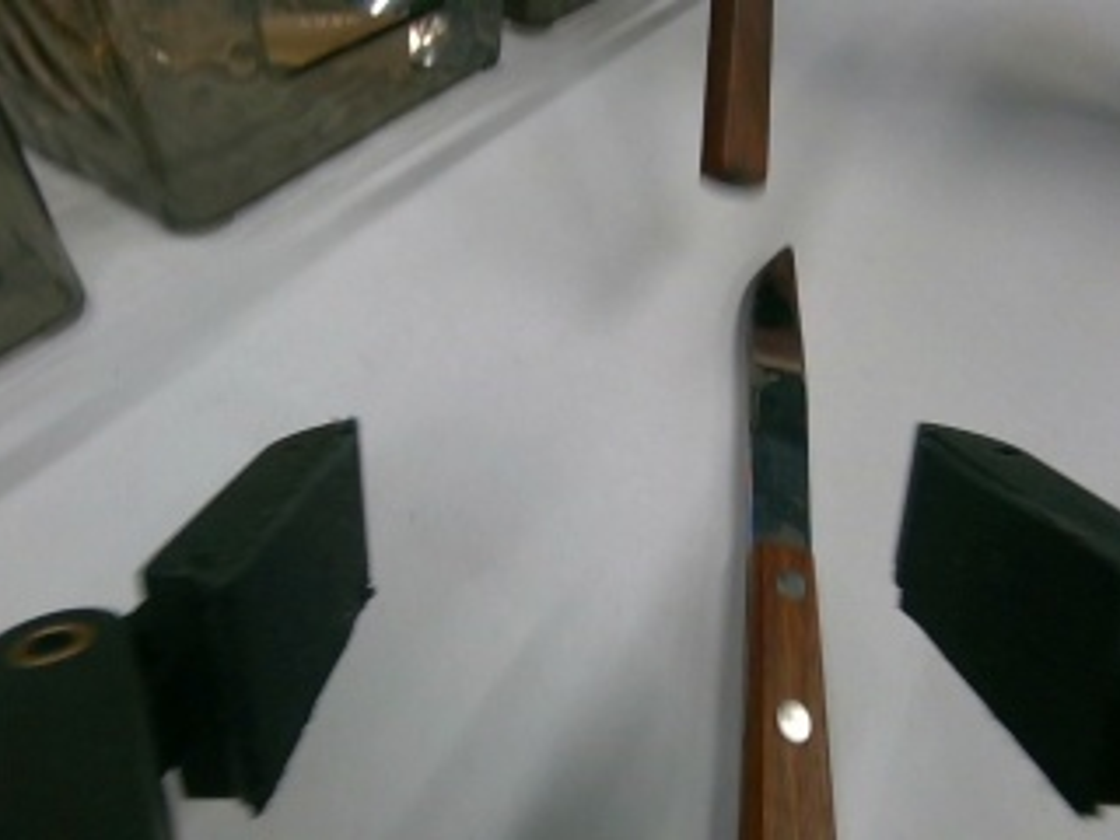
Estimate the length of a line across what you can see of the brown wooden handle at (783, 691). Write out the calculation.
Physical span: about 1.4 cm
Endpoints: (747, 691), (824, 691)
Apparent span = 824 - 747 = 77 px
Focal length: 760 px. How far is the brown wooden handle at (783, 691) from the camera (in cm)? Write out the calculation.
Distance from the camera = focal length * physical span / apparent span = 760 * 1.4 / 77 = 13.8 cm
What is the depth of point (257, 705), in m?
0.065
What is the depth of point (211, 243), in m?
0.205
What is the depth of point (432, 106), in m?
0.264
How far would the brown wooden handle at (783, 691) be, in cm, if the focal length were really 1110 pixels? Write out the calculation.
Distance from the camera = focal length * physical span / apparent span = 1110 * 1.4 / 77 = 20.2 cm
